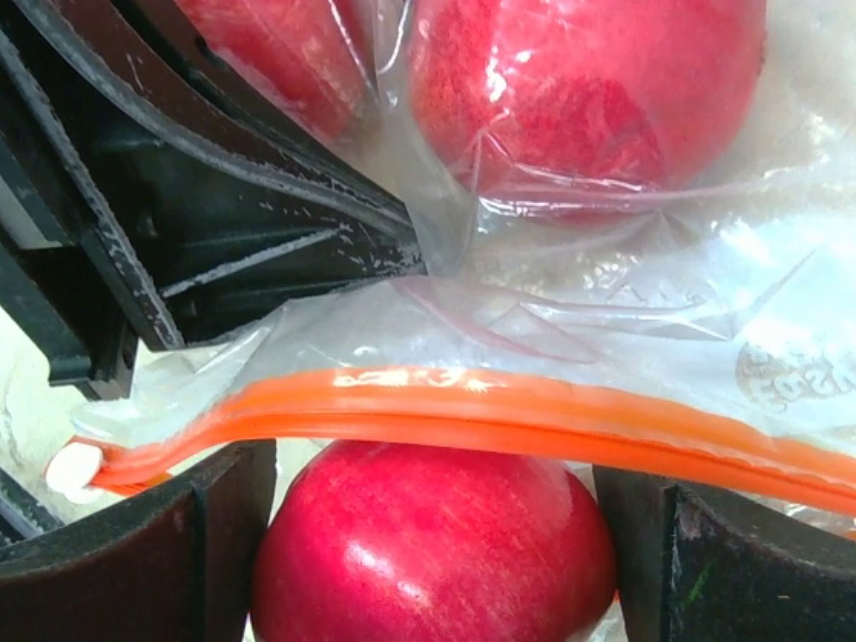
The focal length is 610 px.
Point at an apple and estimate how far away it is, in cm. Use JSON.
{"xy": [431, 582], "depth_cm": 9.5}
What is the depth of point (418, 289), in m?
0.18
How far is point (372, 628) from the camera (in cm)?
9.3
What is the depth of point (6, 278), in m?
0.12
